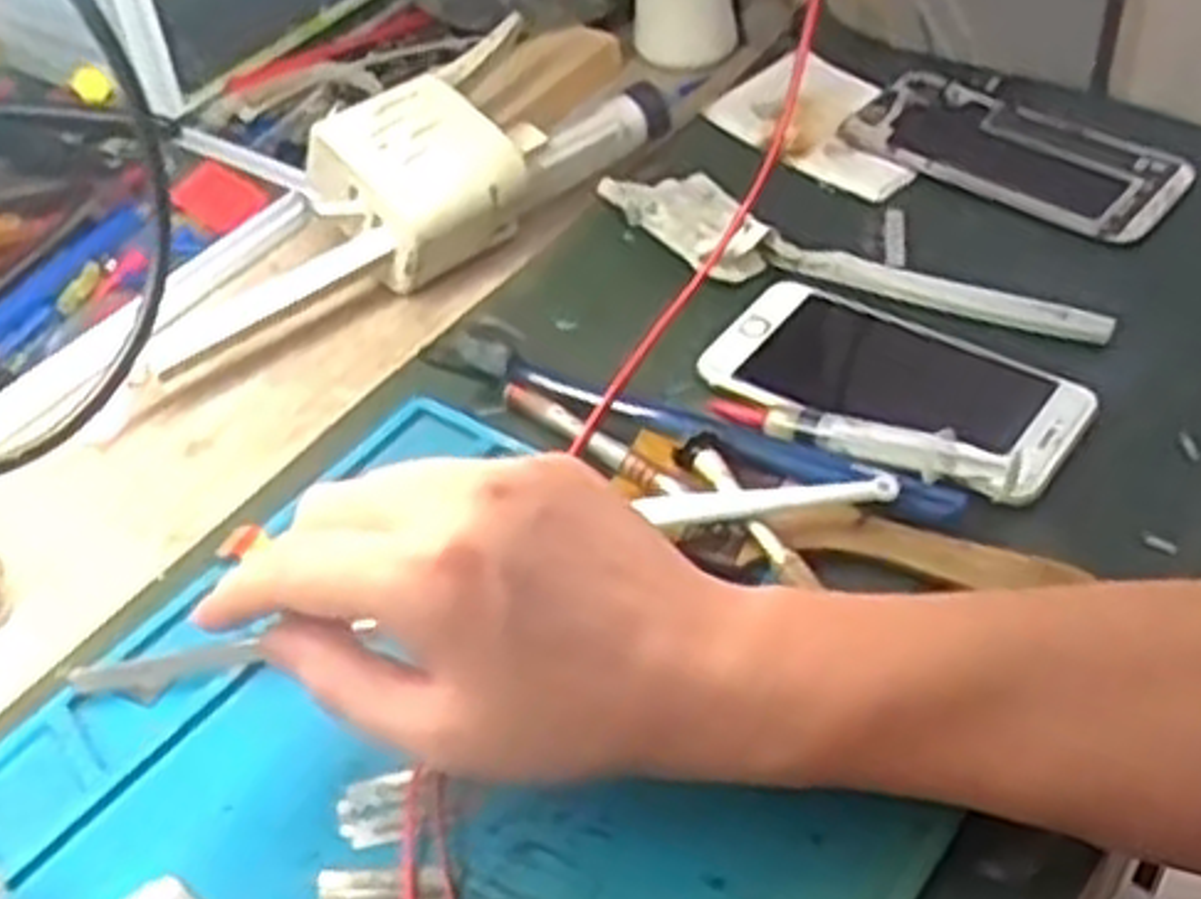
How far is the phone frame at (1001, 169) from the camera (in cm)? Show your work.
Edges: (877, 97), (1172, 210)
Real size ~ 13.8 cm
Size in the image = sqrt((1172 - 877)**2 + (210 - 97)**2) = 316 px
Focal length ~ 1490 px
Depth = focal length * real size / size in the image = 1490 * 13.8 / 316 = 65.1 cm
